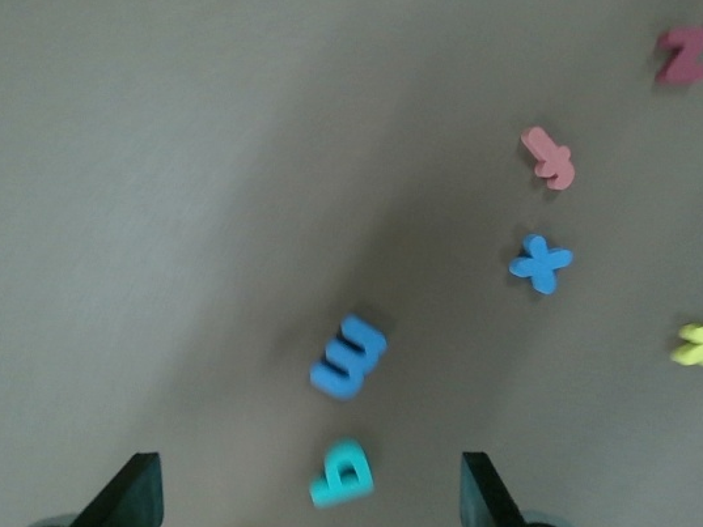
Prompt: Depth of the spot at pixel (614, 241) from the viewer? Give it in cm. Just the number.
Response: 26.5

Prompt: Estimate depth: the spot at pixel (326, 219). Give it in cm. Just the number.
Response: 24.0

Prompt: What's the z-distance of the spot at pixel (373, 463) from the camera? Give it in cm. Just the number.
Response: 26.0

Prompt: Need depth of the spot at pixel (293, 54) from the camera. Give it in cm. Just the number.
Response: 22.8

Prompt: distance from camera to the spot at pixel (221, 41)? Give it in cm. Just the number.
Response: 22.2

Prompt: How far into the scene is the spot at pixel (546, 260), counting from the camera? Give it in cm. Just the number.
Response: 25.6

Prompt: Calculate the distance from the spot at pixel (221, 41) to the spot at pixel (293, 54). Give it in cm. Just the number.
Response: 3.2

Prompt: How much distance separates the camera from the spot at pixel (283, 103)? Give it in cm. Just the number.
Response: 23.0

